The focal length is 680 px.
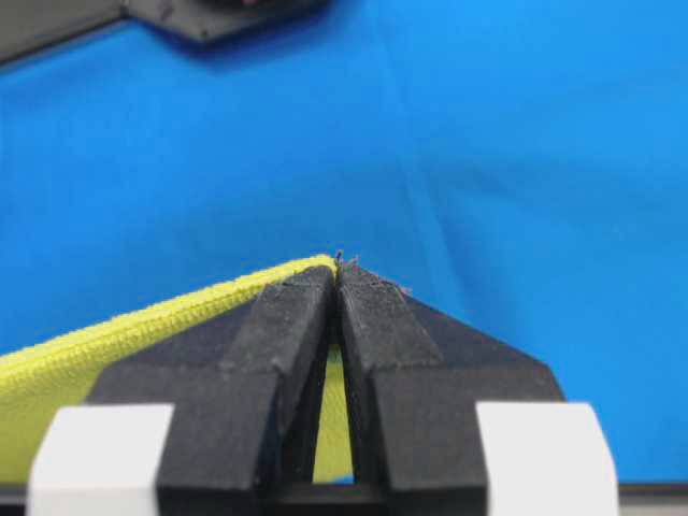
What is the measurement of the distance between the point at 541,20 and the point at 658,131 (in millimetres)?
84

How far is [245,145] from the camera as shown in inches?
13.52

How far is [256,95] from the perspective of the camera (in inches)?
14.00

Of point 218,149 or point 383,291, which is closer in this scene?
point 383,291

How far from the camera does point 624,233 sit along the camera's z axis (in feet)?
0.914

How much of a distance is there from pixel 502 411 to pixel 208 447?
34mm

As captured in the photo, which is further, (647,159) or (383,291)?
(647,159)

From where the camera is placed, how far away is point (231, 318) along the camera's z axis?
11.1cm

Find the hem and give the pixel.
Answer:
(160,327)

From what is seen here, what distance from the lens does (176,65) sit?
1.236 feet

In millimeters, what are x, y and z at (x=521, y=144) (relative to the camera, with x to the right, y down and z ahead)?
(86, -49, 309)

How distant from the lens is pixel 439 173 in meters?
0.312

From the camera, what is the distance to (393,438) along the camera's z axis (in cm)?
7.8

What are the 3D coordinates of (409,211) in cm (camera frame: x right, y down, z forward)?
(3.5, -1.9, 30.7)

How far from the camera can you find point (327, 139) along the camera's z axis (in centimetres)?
33.4

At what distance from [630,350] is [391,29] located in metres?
0.199

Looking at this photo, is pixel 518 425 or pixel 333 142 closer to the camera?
pixel 518 425

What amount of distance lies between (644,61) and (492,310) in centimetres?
14.0
